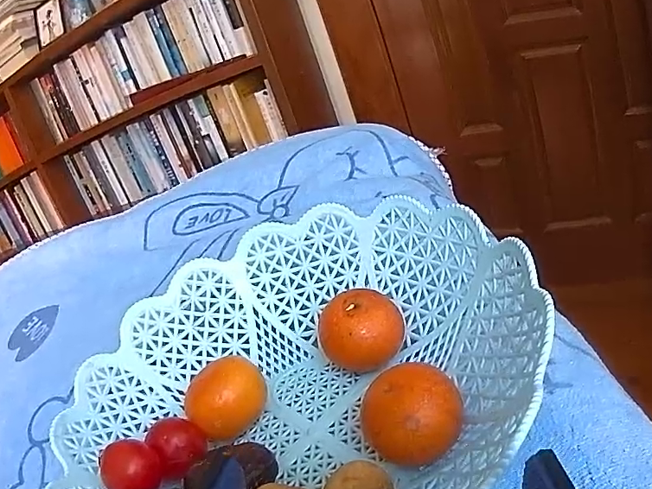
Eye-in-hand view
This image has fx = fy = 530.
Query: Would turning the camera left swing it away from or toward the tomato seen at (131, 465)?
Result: toward
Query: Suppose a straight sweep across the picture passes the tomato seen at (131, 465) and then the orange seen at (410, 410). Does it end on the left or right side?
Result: right
